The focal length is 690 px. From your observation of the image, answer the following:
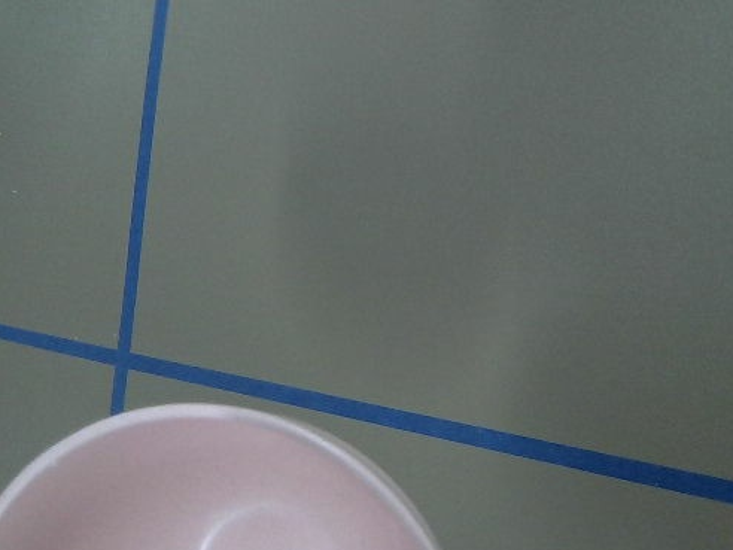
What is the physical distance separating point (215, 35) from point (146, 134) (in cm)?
7.4

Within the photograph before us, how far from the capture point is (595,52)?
1.052ft

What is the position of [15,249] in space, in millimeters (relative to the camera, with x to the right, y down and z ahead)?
(-237, -17, 479)

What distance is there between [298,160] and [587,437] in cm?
21.1

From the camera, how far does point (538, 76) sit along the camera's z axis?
33.2 cm

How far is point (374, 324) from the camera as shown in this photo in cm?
36.2

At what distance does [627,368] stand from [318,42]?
23.8cm

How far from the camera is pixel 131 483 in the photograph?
19.2cm

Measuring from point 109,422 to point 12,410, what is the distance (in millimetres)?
342

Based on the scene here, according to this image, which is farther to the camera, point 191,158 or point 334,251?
point 191,158

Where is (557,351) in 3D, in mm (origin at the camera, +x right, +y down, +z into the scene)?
(91, 36, 321)

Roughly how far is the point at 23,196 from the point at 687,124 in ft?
1.359

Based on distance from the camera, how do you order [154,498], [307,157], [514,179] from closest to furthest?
1. [154,498]
2. [514,179]
3. [307,157]

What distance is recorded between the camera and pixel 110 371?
43.9cm

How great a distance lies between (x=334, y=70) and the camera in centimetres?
38.0

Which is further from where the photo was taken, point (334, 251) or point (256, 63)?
point (256, 63)

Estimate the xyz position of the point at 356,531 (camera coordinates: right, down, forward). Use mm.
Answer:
(-3, 75, 200)

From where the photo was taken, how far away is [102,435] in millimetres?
181

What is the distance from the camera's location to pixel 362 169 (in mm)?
370

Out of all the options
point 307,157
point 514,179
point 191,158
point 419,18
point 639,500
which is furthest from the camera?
point 191,158

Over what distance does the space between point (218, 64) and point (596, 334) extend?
0.265 meters

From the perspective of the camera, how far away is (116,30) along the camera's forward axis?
0.448 meters
